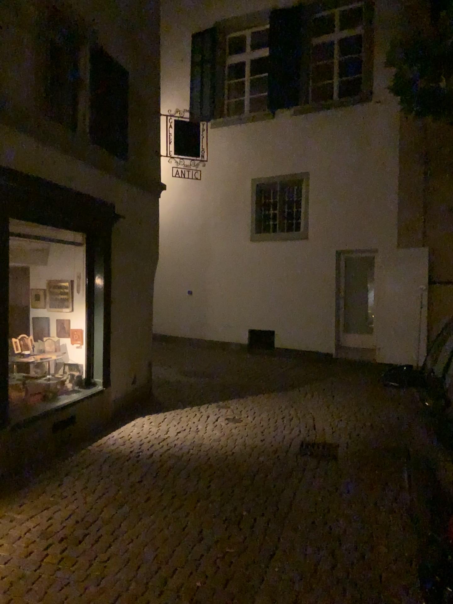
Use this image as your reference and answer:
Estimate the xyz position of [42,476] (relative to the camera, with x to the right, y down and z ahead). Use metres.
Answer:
(-1.44, 1.42, 3.95)

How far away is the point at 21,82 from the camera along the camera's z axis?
13.2ft

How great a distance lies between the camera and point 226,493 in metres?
3.87

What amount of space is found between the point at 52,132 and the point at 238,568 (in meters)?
3.78

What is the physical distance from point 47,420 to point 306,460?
2.38 metres

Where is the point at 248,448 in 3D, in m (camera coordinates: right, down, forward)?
(0.21, 1.45, 4.78)

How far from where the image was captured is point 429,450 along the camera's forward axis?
7.09 feet

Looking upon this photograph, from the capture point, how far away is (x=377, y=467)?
4.42m

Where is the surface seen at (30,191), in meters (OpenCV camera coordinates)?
(-1.64, -0.88, 4.23)

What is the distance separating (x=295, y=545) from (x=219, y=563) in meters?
0.53

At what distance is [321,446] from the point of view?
4957 mm

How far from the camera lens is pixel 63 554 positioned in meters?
2.91

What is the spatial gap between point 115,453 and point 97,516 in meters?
1.13

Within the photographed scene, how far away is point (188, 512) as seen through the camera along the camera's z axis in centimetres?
352

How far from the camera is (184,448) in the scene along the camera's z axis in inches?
184

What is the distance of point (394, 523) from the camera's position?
3.40 metres
